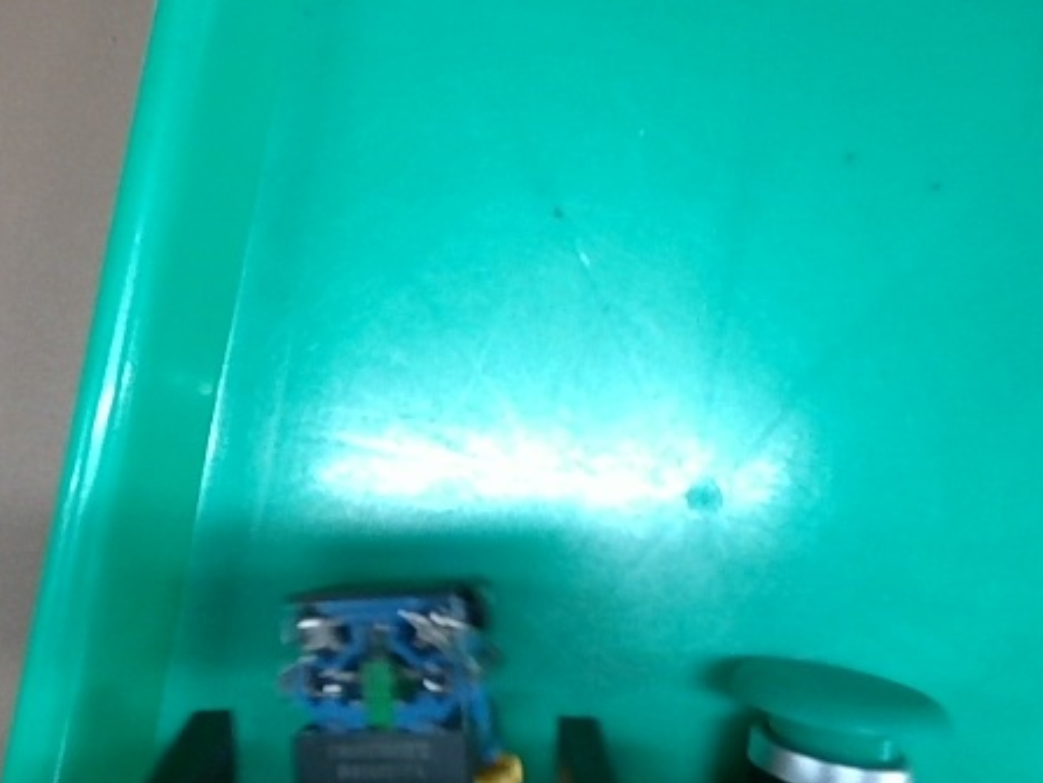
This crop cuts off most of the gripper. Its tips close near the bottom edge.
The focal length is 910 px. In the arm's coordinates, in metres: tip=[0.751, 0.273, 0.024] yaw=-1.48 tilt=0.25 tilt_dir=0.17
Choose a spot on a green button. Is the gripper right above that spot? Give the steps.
Green button: at (387, 688)
Where the gripper would land: (400, 763)
Gap right in the picture: about -0.002 m
Gap up in the picture: about 0.015 m
Picture right, in the arm's axes = (cos(yaw), sin(yaw)) = (cos(-1.48), sin(-1.48)) = (0.091, -0.996)
Picture up, in the arm's axes = (-sin(yaw), cos(yaw)) = (0.996, 0.091)
Move = gap right * picture right + gap up * picture up = -0.002 * (0.091, -0.996) + 0.015 * (0.996, 0.091) = (0.015, 0.003) m
Goal = tip + move = (0.751, 0.273) + (0.015, 0.003) = (0.766, 0.276) m
Length of the move = sqrt(0.015^2 + 0.003^2) = 0.015 m
Lined up (within 0.02 m)? 0.015 < 0.02, so yes
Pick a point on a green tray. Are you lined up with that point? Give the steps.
Green tray: at (478, 220)
Where the gripper would land: (400, 763)
Gap right in the picture: about 0.016 m
Gap up in the picture: about 0.110 m
Picture right, in the arm's axes = (cos(yaw), sin(yaw)) = (cos(-1.48), sin(-1.48)) = (0.091, -0.996)
Picture up, in the arm's axes = (-sin(yaw), cos(yaw)) = (0.996, 0.091)
Move = gap right * picture right + gap up * picture up = 0.016 * (0.091, -0.996) + 0.110 * (0.996, 0.091) = (0.111, -0.006) m
Goal = tip + move = (0.751, 0.273) + (0.111, -0.006) = (0.862, 0.267) m
Length of the move = sqrt(0.111^2 + (-0.006)^2) = 0.111 m
Lined up (within 0.02 m)? 0.111 >= 0.02, so no
